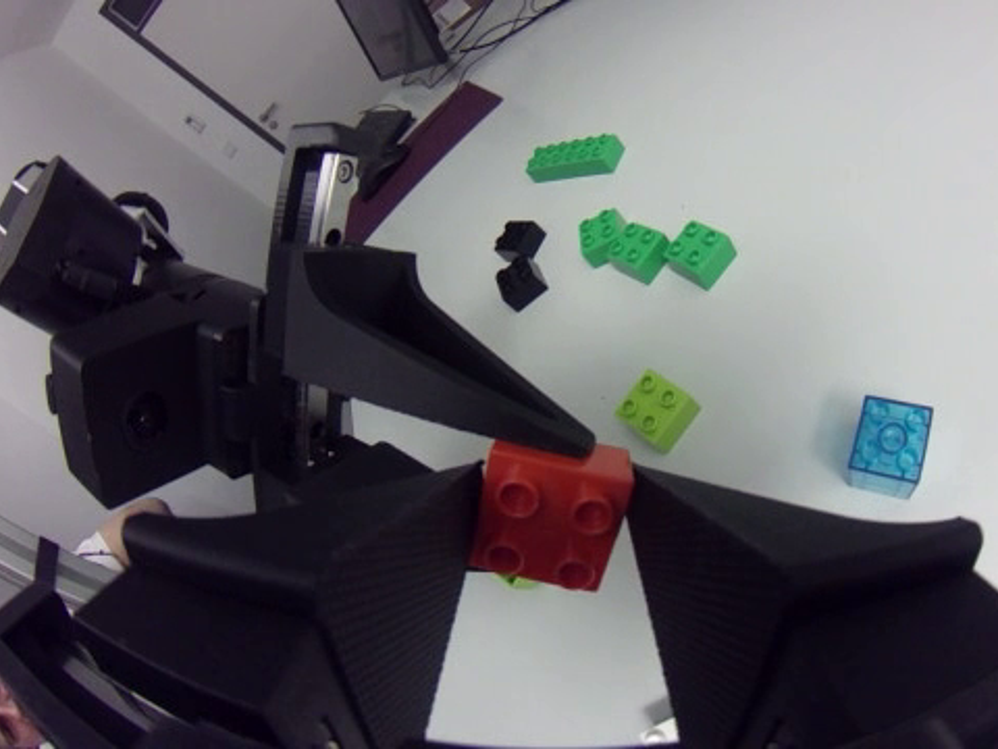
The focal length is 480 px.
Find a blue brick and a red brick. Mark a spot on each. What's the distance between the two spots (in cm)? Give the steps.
Blue brick: pixel (890, 446), depth ≈ 14.6 cm
Red brick: pixel (554, 512), depth ≈ 9.8 cm
Gap across the image ≈ 12.7 cm
Depth gap = 14.6 - 9.8 = 4.8 cm
Distance = sqrt(gap across the image^2 + depth gap^2) = sqrt(12.7^2 + 4.8^2) = 13.6 cm
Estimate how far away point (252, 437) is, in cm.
11.6
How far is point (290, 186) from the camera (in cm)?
11.3
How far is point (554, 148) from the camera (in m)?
0.415
